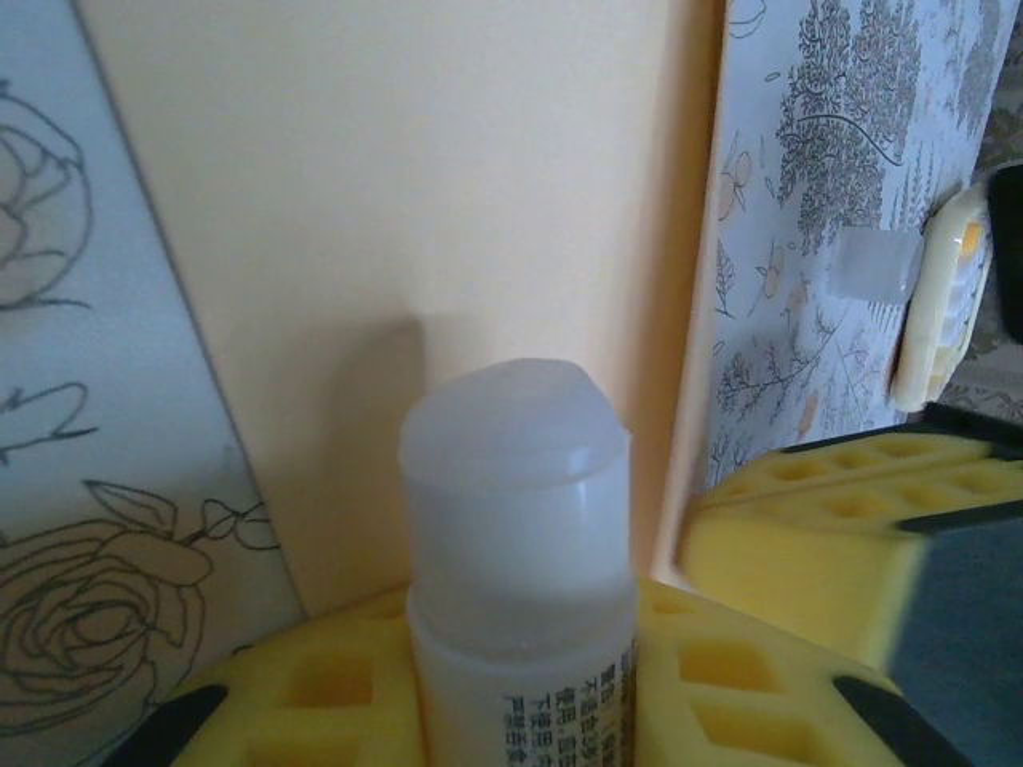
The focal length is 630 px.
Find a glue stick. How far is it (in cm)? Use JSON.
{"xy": [512, 481], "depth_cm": 5.2}
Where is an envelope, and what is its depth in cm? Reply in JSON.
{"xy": [433, 192], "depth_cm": 7.7}
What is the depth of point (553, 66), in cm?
8.8
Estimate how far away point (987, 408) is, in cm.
50.9
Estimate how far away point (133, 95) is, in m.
0.05
